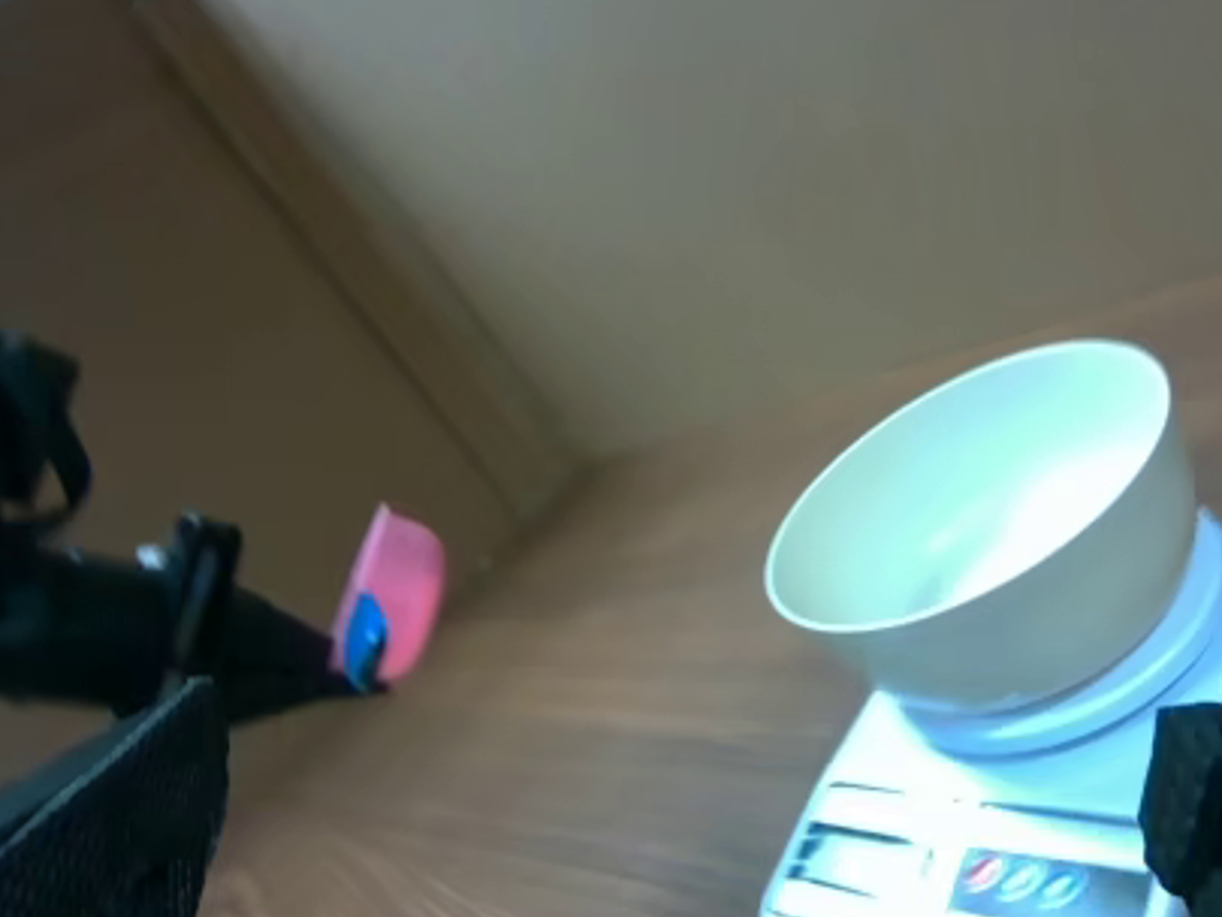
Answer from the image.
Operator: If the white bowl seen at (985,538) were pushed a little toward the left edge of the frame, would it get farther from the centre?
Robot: no
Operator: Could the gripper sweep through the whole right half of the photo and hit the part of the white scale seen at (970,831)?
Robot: yes
